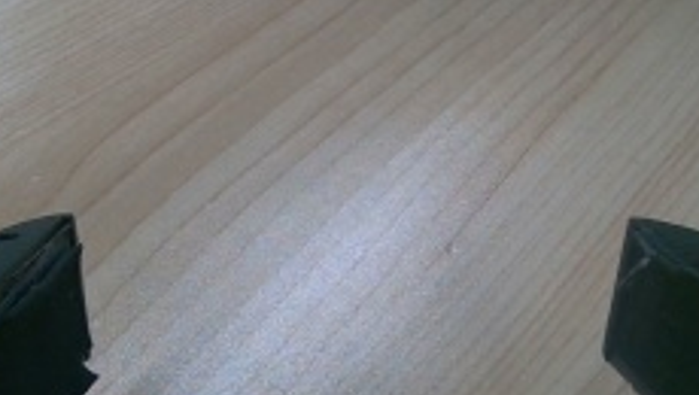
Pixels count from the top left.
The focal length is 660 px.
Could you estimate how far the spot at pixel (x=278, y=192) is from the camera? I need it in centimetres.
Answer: roughly 14.9 cm
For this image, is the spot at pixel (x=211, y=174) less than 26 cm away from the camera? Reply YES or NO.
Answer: YES
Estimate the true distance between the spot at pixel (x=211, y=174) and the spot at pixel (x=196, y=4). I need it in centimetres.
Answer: roughly 5.8 cm
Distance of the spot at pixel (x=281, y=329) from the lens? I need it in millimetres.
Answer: roughly 130 mm
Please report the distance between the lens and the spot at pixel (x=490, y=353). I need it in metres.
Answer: roughly 0.132 m
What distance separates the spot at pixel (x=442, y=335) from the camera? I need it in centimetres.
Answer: roughly 13.4 cm
